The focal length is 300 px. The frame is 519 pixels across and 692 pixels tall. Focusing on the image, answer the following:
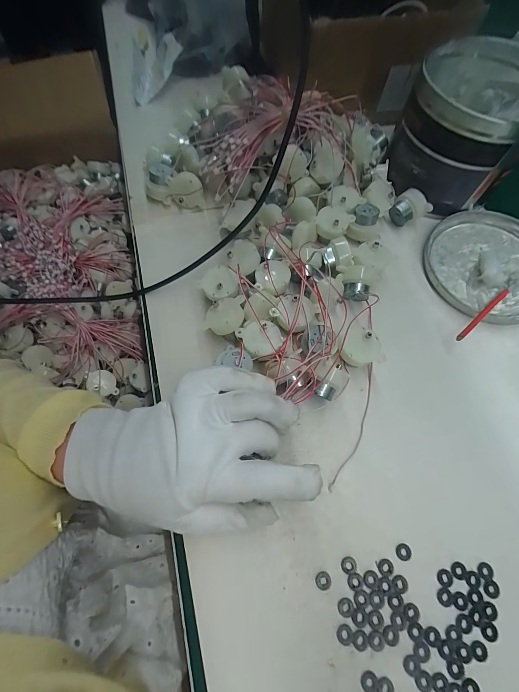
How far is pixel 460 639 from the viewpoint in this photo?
20.1 cm

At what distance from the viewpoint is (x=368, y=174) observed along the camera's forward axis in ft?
1.079

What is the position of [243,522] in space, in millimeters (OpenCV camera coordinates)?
(-11, 116, 201)

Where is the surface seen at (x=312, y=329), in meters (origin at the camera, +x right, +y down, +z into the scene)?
(0.044, -0.013, 0.253)

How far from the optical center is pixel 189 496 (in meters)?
0.192

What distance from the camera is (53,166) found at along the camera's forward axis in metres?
0.463

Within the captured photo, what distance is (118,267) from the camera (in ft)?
1.406

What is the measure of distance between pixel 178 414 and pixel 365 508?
0.512 feet

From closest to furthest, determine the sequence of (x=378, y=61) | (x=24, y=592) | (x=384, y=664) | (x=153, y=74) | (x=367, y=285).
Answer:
1. (x=24, y=592)
2. (x=384, y=664)
3. (x=367, y=285)
4. (x=378, y=61)
5. (x=153, y=74)

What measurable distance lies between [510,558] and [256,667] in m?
0.191

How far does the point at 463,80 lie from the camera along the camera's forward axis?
0.323 metres

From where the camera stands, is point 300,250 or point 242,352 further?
point 300,250

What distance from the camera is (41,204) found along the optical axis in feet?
1.459

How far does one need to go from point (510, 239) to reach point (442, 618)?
1.151 feet

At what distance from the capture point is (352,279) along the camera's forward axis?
10.85 inches

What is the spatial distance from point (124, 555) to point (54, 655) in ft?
0.423

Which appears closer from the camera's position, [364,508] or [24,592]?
[24,592]

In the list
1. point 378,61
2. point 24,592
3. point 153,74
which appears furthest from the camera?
point 153,74

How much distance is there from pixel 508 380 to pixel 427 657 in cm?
21.6

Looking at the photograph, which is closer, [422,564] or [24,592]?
[24,592]

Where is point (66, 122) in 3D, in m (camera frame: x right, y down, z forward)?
(-0.344, -0.398, 0.543)

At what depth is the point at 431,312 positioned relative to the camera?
29.0 centimetres

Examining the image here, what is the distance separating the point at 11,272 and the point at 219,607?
17.08 inches
